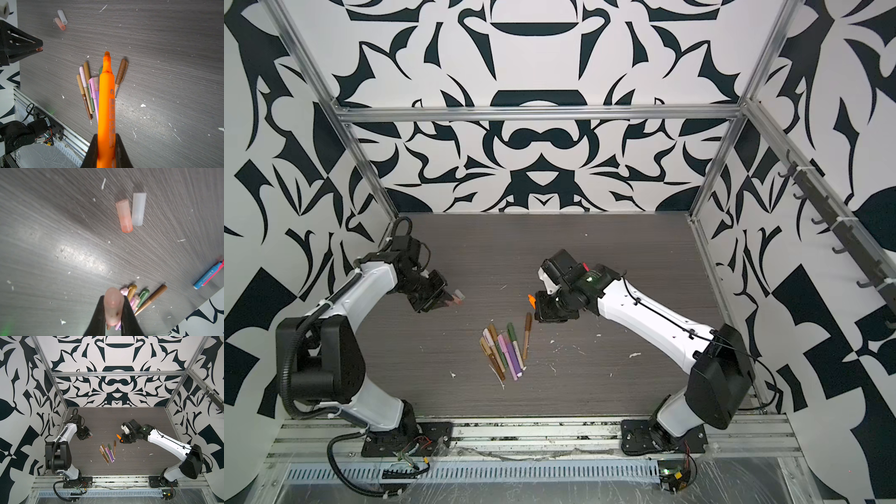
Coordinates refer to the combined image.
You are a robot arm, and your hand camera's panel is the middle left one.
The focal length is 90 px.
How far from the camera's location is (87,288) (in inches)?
6.66

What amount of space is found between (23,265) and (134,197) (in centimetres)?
15.2

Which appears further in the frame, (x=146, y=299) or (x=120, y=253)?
(x=146, y=299)

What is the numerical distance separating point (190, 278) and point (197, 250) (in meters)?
0.125

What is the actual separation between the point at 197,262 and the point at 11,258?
39.6cm

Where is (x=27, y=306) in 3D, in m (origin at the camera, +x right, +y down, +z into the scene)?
(-0.127, 0.077, 0.144)

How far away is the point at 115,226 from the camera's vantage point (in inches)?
4.97

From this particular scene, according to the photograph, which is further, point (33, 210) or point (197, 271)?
point (197, 271)

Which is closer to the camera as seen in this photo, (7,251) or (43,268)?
(7,251)

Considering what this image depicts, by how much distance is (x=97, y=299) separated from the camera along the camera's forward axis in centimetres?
19.6

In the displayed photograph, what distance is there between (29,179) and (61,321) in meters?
0.220

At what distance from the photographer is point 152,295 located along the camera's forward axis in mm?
269

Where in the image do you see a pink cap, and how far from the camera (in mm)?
[112,307], 76 mm

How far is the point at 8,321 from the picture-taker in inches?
5.73

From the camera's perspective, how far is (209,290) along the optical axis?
1.588 feet

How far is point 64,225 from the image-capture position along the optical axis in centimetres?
10.5

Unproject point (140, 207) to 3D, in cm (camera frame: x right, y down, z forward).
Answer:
(3.4, -5.0, 11.2)

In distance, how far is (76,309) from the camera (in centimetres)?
18.9
